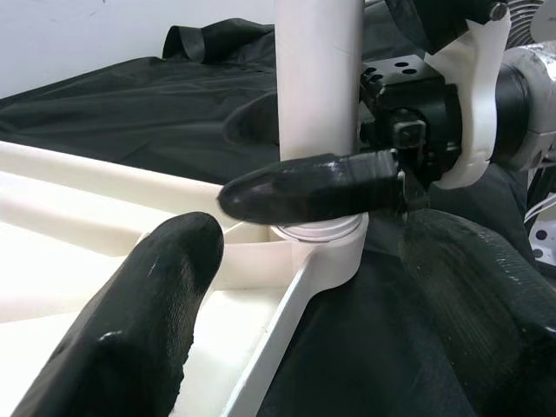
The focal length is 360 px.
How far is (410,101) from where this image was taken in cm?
14.2

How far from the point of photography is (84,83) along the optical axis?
1.594ft

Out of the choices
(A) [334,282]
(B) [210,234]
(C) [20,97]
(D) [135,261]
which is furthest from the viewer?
(C) [20,97]

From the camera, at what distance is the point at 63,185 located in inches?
9.58

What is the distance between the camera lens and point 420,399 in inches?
5.60

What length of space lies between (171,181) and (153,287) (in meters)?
0.155

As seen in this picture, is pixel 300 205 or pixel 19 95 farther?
pixel 19 95

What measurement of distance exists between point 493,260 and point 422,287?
2.5 centimetres

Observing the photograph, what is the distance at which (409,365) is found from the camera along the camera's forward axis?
15.4 centimetres

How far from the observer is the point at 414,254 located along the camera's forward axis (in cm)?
9.2

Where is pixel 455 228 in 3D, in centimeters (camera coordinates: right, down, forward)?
(4.0, 0.5, 8.0)

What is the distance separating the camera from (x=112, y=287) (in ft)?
0.211

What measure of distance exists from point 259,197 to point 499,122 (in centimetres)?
10.9

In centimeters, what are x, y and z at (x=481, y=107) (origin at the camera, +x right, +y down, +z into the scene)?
(7.9, -3.9, 13.8)

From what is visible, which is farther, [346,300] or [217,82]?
[217,82]

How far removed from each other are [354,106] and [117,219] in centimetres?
15.0

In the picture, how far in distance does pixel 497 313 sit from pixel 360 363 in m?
0.109

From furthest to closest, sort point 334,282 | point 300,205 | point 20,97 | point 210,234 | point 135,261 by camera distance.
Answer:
point 20,97 > point 334,282 > point 300,205 > point 210,234 > point 135,261

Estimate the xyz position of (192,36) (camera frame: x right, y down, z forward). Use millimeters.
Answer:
(-151, -289, 599)

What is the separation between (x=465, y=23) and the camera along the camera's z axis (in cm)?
11.8

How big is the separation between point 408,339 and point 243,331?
7.7 centimetres

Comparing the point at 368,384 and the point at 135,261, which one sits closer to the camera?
the point at 135,261

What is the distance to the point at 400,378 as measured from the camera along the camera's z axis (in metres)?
0.150
